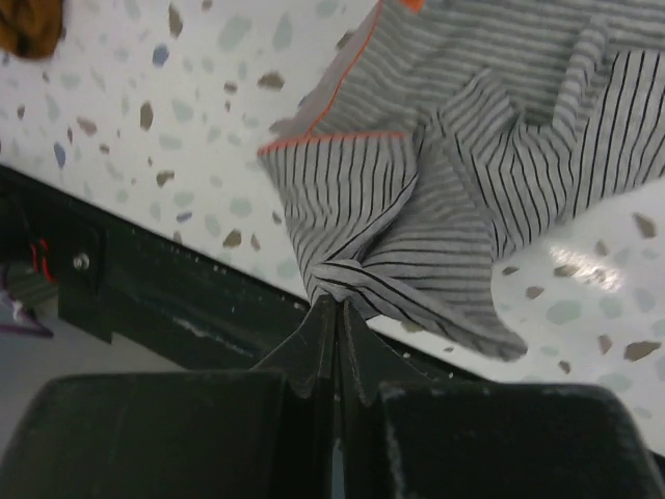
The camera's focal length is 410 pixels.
point (327, 101) distance to camera	0.248 m
point (82, 123) distance to camera	0.330 m
point (416, 131) distance to camera	0.236 m
point (256, 351) distance to camera	0.339 m
point (218, 303) distance to camera	0.339 m
point (5, 277) distance to camera	0.418 m
point (416, 131)–point (256, 351) distance	0.216 m
